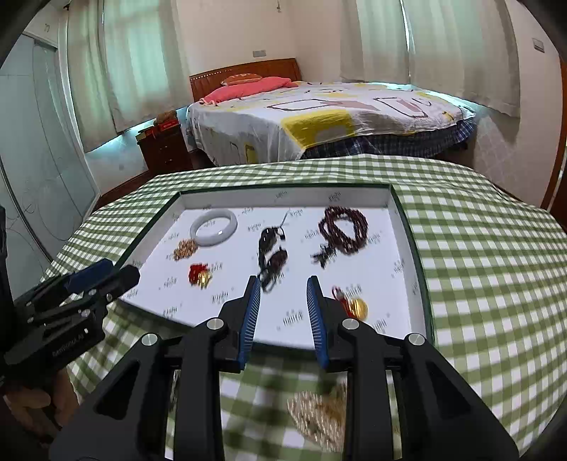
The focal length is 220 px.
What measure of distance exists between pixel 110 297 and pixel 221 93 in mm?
2136

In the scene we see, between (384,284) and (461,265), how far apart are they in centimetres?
10.4

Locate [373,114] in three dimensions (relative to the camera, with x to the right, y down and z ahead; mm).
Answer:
(281, -359, 580)

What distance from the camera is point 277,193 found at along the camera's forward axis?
0.985 ft

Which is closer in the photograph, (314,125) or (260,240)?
(260,240)

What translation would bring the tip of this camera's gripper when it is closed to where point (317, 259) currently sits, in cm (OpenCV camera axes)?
(3.4, -0.4, 9.6)

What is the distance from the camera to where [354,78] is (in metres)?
1.61

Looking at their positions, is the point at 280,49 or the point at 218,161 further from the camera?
the point at 280,49

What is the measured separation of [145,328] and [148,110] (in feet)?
7.83

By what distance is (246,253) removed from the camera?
0.25 metres

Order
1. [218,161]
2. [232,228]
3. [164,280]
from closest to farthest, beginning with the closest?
[164,280], [232,228], [218,161]

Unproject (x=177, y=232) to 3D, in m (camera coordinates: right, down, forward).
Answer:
(-0.160, 0.005, 0.303)

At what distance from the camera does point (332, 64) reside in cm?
181.6

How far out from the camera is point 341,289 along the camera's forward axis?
19.1 cm

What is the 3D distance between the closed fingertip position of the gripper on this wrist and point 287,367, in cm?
7.3

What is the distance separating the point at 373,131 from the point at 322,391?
680mm

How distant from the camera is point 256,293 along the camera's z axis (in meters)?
0.11

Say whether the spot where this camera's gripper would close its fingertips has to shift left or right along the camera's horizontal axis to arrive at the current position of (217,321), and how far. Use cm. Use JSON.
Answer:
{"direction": "left", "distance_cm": 2.7}

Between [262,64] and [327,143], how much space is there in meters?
2.34

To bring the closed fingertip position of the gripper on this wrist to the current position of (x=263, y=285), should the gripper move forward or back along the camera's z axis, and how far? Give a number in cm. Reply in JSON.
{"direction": "forward", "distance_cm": 7.7}

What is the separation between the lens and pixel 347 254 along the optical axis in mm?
224

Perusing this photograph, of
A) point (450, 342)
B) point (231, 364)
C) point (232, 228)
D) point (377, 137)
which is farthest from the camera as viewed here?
point (377, 137)

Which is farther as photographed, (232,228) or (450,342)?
(232,228)

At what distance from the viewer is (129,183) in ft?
6.54

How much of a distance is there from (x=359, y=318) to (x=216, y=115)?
113.5 centimetres

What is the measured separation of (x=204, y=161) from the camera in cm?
202.6

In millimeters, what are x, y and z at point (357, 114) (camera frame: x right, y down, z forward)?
(214, -335, 551)
